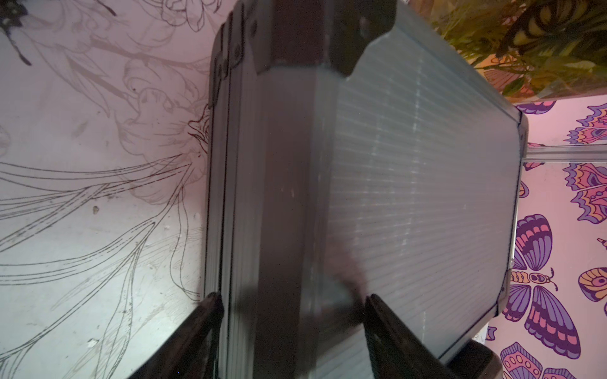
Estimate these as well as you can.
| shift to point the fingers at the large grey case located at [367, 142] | Right: 2.8 centimeters, up: 6.5 centimeters |
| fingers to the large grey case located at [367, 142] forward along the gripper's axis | 1.8 centimeters |
